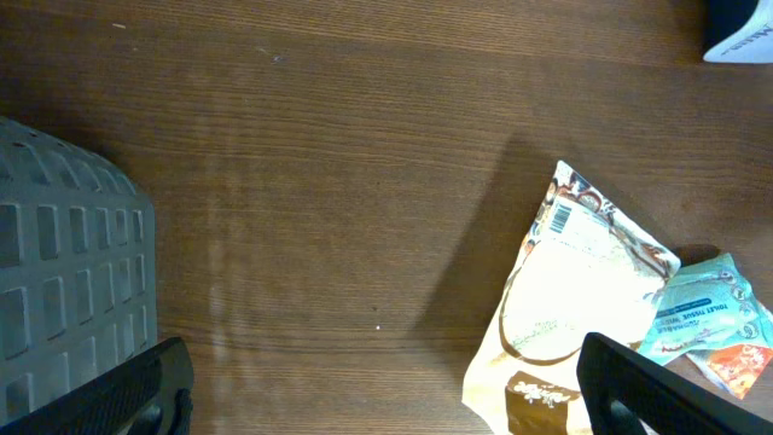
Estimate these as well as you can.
Assuming the camera doesn't move, which way should the grey crate at pixel (76, 212) be pushed sideways so it sits in the horizontal centre of the image? Return JSON.
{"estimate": "right"}
The snack bag at pixel (594, 270) to the left of the fingertips? Return JSON.
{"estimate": false}
If the robot picked up the grey crate at pixel (76, 212) and set it down at the snack bag at pixel (594, 270), would the object move farther from the camera or closer to the camera? Return JSON.
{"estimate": "farther"}
